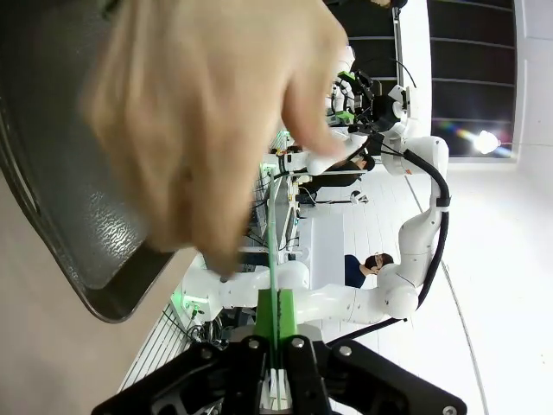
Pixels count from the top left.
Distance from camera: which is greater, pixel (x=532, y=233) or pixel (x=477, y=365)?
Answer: pixel (x=532, y=233)
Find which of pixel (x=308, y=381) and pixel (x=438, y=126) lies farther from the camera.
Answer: pixel (x=438, y=126)
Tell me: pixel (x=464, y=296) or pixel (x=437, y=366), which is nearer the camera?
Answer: pixel (x=437, y=366)
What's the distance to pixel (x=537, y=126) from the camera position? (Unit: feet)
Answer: 12.3
